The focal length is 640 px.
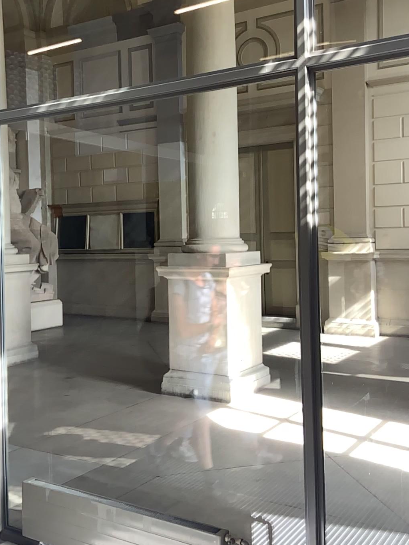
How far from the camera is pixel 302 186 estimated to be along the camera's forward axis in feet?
8.07

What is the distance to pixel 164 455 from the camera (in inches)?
189

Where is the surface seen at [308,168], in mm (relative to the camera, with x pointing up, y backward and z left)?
(406, -2463, -405)

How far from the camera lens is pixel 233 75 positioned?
2694 millimetres

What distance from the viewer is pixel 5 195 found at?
12.0ft

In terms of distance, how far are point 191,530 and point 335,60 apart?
2.07m

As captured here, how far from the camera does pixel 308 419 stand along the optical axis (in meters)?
2.61

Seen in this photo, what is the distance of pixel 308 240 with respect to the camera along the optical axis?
2.50m

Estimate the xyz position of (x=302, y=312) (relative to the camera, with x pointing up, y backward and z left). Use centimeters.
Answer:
(-15, -251, -38)

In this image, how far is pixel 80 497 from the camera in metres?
3.17

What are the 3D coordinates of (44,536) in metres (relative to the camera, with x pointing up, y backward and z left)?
(-1.34, -3.38, 0.81)

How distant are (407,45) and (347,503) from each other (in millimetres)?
2672

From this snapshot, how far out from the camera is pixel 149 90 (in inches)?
115

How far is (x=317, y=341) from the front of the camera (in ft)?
8.39

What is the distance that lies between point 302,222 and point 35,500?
2038mm
